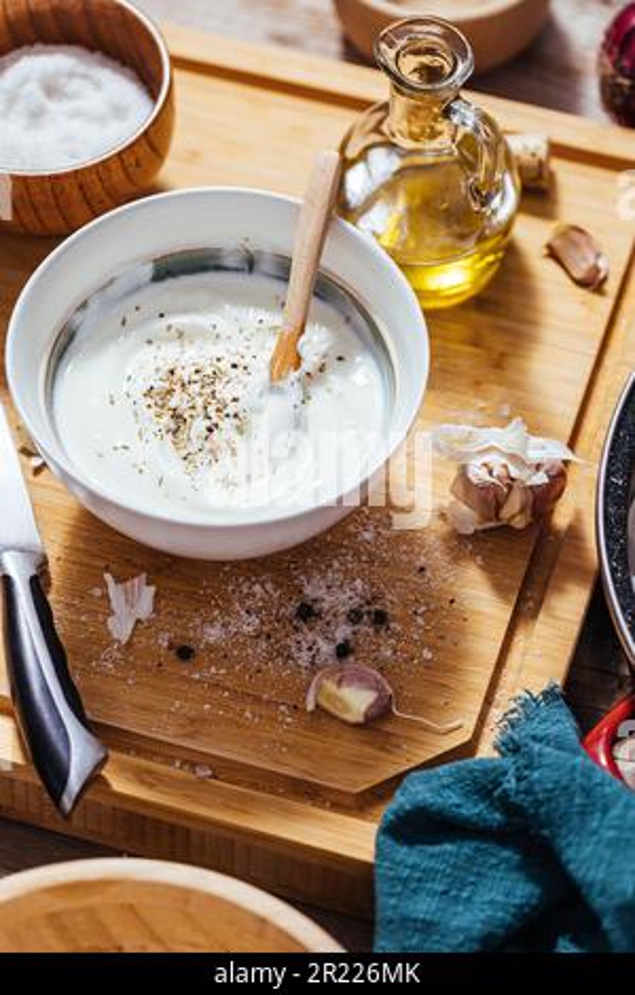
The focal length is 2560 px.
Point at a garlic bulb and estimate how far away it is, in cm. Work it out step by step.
Location: (502, 475)
Edge pixels: (434, 447), (566, 481)
Size in the image = sqrt((566 - 434)**2 + (481 - 447)**2) = 136 px
True size ~ 5.2 cm
Depth = focal length * true size / size in the image = 2560 * 5.2 / 136 = 97.9 cm
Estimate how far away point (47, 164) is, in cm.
104.0
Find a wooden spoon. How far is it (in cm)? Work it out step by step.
Location: (305, 263)
Edge pixels: (278, 382), (329, 153)
Size in the image = sqrt((329 - 278)**2 + (382 - 153)**2) = 235 px
True size ~ 9.0 cm
Depth = focal length * true size / size in the image = 2560 * 9.0 / 235 = 98.0 cm
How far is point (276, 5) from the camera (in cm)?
125.6
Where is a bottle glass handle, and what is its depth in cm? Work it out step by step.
Location: (479, 151)
Edge pixels: (462, 98), (490, 206)
Size in the image = sqrt((490 - 462)**2 + (206 - 98)**2) = 112 px
True size ~ 4.5 cm
Depth = focal length * true size / size in the image = 2560 * 4.5 / 112 = 102.9 cm
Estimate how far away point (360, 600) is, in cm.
97.0
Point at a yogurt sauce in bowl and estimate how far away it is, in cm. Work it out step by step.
Location: (216, 394)
Edge pixels: (51, 373), (390, 403)
Size in the image = sqrt((390 - 51)**2 + (403 - 373)**2) = 340 px
True size ~ 12.9 cm
Depth = focal length * true size / size in the image = 2560 * 12.9 / 340 = 97.1 cm
